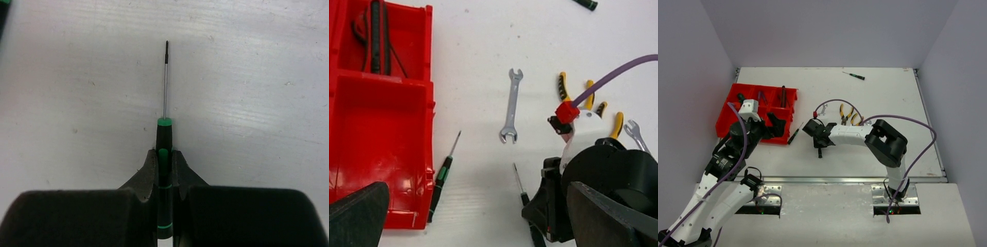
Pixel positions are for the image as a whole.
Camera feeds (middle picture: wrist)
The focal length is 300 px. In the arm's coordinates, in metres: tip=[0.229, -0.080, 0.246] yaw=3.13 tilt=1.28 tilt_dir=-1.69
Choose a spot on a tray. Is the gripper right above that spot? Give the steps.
Tray: pixel (365, 128)
Where the gripper would land: (419, 239)
Gap right in the picture ≈ -0.085 m
Gap up in the picture ≈ 0.143 m
Picture right, in the arm's axes = (cos(yaw), sin(yaw)) = (cos(3.13), sin(3.13)) = (-1.000, 0.012)
Picture up, in the arm's axes = (-sin(yaw), cos(yaw)) = (-0.012, -1.000)
Move = gap right * picture right + gap up * picture up = -0.085 * (-1.000, 0.012) + 0.143 * (-0.012, -1.000) = (0.083, -0.144) m
Goal = tip + move = (0.229, -0.080) + (0.083, -0.144) = (0.312, -0.224) m
Distance to move = sqrt(0.083^2 + (-0.144)^2) = 0.166 m
Lined up (within 0.02 m)? 0.166 >= 0.02, so no
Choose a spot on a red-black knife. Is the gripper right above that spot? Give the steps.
Red-black knife: pixel (377, 33)
Where the gripper would land: (419, 239)
Gap right in the picture ≈ -0.084 m
Gap up in the picture ≈ 0.272 m
Picture right, in the arm's axes = (cos(yaw), sin(yaw)) = (cos(3.13), sin(3.13)) = (-1.000, 0.012)
Picture up, in the arm's axes = (-sin(yaw), cos(yaw)) = (-0.012, -1.000)
Move = gap right * picture right + gap up * picture up = -0.084 * (-1.000, 0.012) + 0.272 * (-0.012, -1.000) = (0.081, -0.273) m
Goal = tip + move = (0.229, -0.080) + (0.081, -0.273) = (0.310, -0.353) m
Distance to move = sqrt(0.081^2 + (-0.273)^2) = 0.285 m
Lined up (within 0.02 m)? 0.285 >= 0.02, so no
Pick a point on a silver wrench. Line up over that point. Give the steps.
Silver wrench: pixel (510, 105)
Where the gripper would land: (419, 239)
Gap right in the picture ≈ 0.134 m
Gap up in the picture ≈ 0.222 m
Picture right, in the arm's axes = (cos(yaw), sin(yaw)) = (cos(3.13), sin(3.13)) = (-1.000, 0.012)
Picture up, in the arm's axes = (-sin(yaw), cos(yaw)) = (-0.012, -1.000)
Move = gap right * picture right + gap up * picture up = 0.134 * (-1.000, 0.012) + 0.222 * (-0.012, -1.000) = (-0.137, -0.220) m
Goal = tip + move = (0.229, -0.080) + (-0.137, -0.220) = (0.092, -0.300) m
Distance to move = sqrt((-0.137)^2 + (-0.220)^2) = 0.259 m
Lined up before the move (within 0.02 m)? 0.259 >= 0.02, so no
